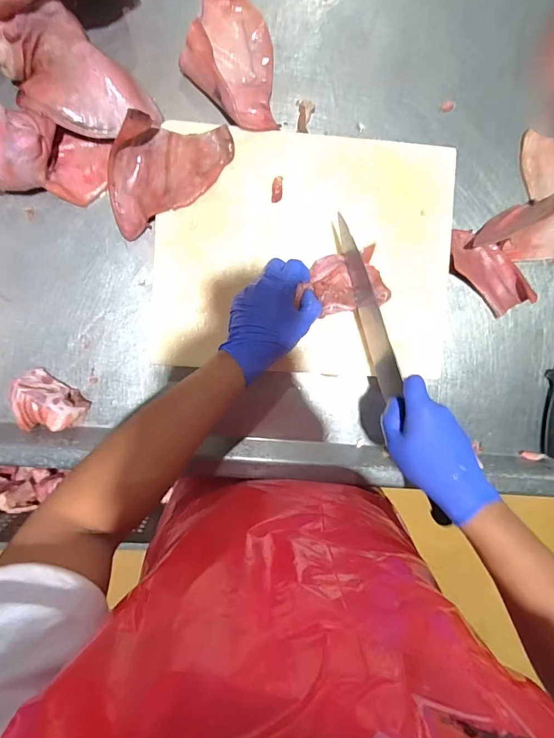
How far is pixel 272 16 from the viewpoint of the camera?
480 mm

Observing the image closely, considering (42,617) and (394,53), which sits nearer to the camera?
(42,617)

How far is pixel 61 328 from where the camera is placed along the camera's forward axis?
0.503 meters

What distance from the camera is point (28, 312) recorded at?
0.500m

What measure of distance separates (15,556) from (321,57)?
0.625 meters

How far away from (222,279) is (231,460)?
23.1cm

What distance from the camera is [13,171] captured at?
1.437 ft

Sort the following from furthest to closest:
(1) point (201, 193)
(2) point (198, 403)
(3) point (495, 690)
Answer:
(1) point (201, 193) > (2) point (198, 403) > (3) point (495, 690)

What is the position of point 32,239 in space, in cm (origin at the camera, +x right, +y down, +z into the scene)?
(-30.9, -16.4, 49.6)

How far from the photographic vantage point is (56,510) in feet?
1.027

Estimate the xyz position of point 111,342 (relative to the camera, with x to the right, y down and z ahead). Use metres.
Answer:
(-0.213, -0.035, 0.510)

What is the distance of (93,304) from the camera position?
19.95 inches

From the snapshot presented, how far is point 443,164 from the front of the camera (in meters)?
0.494

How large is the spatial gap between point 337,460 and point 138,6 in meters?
0.623

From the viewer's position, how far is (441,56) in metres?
0.512

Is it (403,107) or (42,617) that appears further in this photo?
(403,107)

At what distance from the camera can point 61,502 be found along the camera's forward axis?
1.047 feet

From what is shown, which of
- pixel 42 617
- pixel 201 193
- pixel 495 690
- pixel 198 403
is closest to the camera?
pixel 495 690

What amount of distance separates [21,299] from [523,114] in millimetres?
708

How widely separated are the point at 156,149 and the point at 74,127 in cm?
9.5

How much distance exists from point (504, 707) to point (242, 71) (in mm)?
618

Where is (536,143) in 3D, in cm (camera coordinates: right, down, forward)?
(34.9, -30.3, 51.7)

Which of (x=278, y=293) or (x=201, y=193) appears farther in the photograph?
(x=201, y=193)
